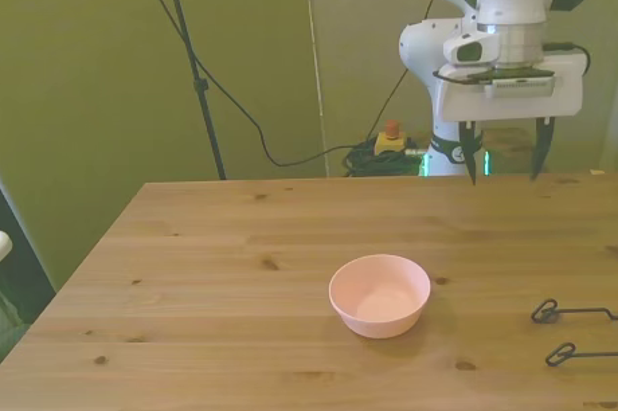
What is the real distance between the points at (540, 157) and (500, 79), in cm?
12.9
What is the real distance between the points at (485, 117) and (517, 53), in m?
0.095
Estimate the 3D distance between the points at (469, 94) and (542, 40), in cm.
10.9
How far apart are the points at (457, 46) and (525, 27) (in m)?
0.086
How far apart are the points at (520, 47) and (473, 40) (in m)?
0.059
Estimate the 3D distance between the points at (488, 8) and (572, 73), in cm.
14.1
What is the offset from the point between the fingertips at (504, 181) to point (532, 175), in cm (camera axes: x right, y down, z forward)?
3.9, -0.9, -0.8
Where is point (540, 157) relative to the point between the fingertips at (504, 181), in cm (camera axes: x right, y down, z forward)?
4.5, -3.2, -2.7
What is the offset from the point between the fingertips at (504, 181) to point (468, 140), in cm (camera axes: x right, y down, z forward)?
-5.9, -5.5, -3.8
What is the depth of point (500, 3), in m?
0.642
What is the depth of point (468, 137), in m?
0.737
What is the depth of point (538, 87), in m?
0.702
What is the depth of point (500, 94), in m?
0.705
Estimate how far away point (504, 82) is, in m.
0.700
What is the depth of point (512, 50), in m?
0.656
